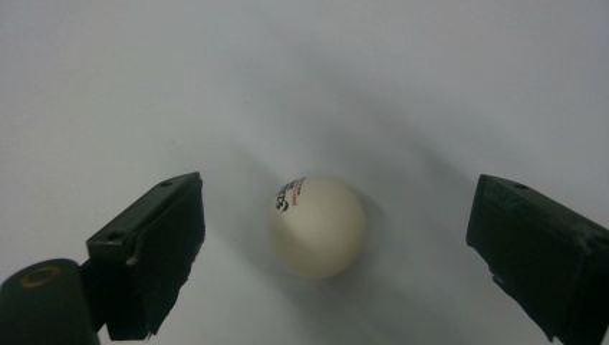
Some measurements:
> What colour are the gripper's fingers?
Black.
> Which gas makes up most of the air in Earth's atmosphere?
Nitrogen makes up most of the air in Earth's atmosphere.
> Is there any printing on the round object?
Yes, there is.
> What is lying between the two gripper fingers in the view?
A ping-pong ball.
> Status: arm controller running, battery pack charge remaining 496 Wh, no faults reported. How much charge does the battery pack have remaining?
The battery pack has 496 Wh remaining.
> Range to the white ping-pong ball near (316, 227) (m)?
0.109 m.
